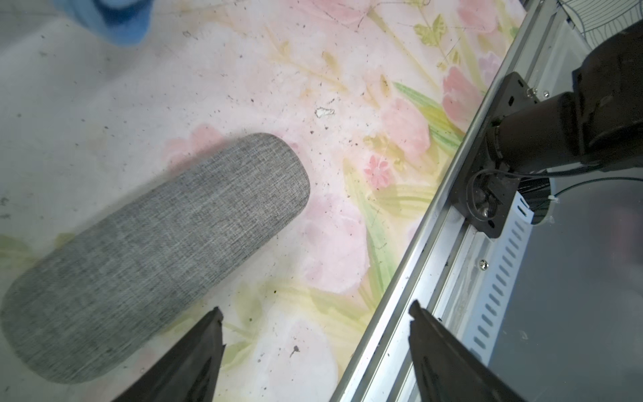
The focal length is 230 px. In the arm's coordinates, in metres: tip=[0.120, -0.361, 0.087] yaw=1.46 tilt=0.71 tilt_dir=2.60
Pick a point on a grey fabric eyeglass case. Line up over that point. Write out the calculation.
Grey fabric eyeglass case: at (156, 250)
Where the gripper would land: (282, 286)
Gap right in the picture ≈ -0.072 m
Gap up in the picture ≈ 0.029 m
Picture right, in the arm's axes = (cos(yaw), sin(yaw)) = (cos(1.46), sin(1.46)) = (0.111, 0.994)
Picture up, in the arm's axes = (-sin(yaw), cos(yaw)) = (-0.994, 0.111)
Move = gap right × picture right + gap up × picture up = -0.072 × (0.111, 0.994) + 0.029 × (-0.994, 0.111) = (-0.037, -0.068) m
Target = tip + move = (0.120, -0.361) + (-0.037, -0.068) = (0.083, -0.429) m
Distance to move = √((-0.037)² + (-0.068)²) = 0.077 m
Lined up already (within 0.02 m)? 0.077 ≥ 0.02, so no
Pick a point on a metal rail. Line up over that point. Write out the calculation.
Metal rail: at (435, 244)
Where the gripper would land: (282, 286)
Gap right in the picture ≈ 0.153 m
Gap up in the picture ≈ 0.027 m
Picture right, in the arm's axes = (cos(yaw), sin(yaw)) = (cos(1.46), sin(1.46)) = (0.111, 0.994)
Picture up, in the arm's axes = (-sin(yaw), cos(yaw)) = (-0.994, 0.111)
Move = gap right × picture right + gap up × picture up = 0.153 × (0.111, 0.994) + 0.027 × (-0.994, 0.111) = (-0.010, 0.155) m
Target = tip + move = (0.120, -0.361) + (-0.010, 0.155) = (0.110, -0.206) m
Distance to move = √((-0.010)² + 0.155²) = 0.155 m
Lined up already (within 0.02 m)? 0.155 ≥ 0.02, so no
